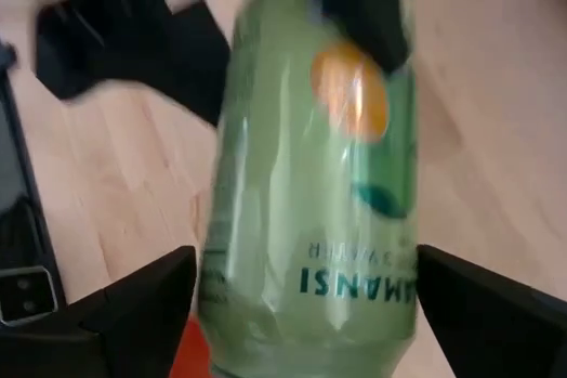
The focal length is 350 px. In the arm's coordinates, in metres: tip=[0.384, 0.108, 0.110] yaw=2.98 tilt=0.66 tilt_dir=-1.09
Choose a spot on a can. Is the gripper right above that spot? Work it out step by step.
Can: at (303, 217)
Where the gripper would land: (308, 257)
Error right in the image ~ 0.008 m
Error up in the image ~ 0.010 m
Image right, in the arm's axes = (cos(yaw), sin(yaw)) = (cos(2.98), sin(2.98)) = (-0.987, 0.161)
Image up, in the arm's axes = (-sin(yaw), cos(yaw)) = (-0.161, -0.987)
Move = error right * image right + error up * image up = 0.008 * (-0.987, 0.161) + 0.010 * (-0.161, -0.987) = (-0.010, -0.009) m
New position = tip + move = (0.384, 0.108) + (-0.010, -0.009) = (0.374, 0.099) m
Length of the move = sqrt((-0.010)**2 + (-0.009)**2) = 0.013 m
Lined up (within 0.02 m)? 0.013 < 0.02, so yes
